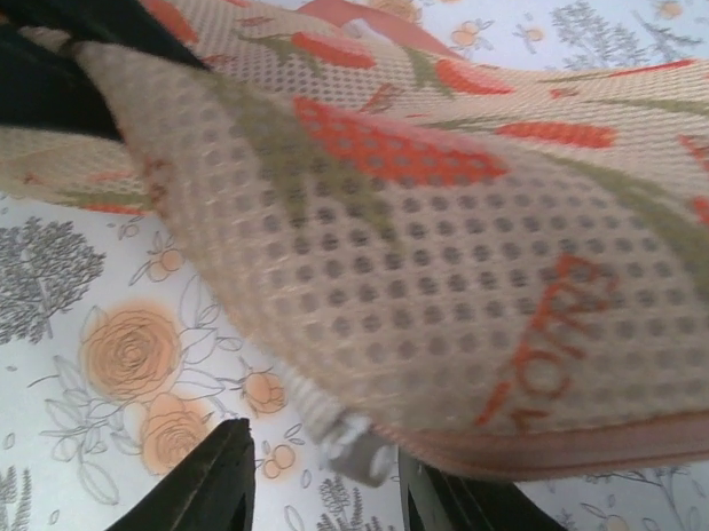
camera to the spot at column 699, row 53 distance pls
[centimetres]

29.6 cm.

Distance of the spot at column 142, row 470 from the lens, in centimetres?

18.1 cm.

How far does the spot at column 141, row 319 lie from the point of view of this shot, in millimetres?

203 mm.

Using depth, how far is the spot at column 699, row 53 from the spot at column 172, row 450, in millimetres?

351 mm.

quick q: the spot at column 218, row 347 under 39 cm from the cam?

Yes.

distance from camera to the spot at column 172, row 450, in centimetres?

18.5 cm.

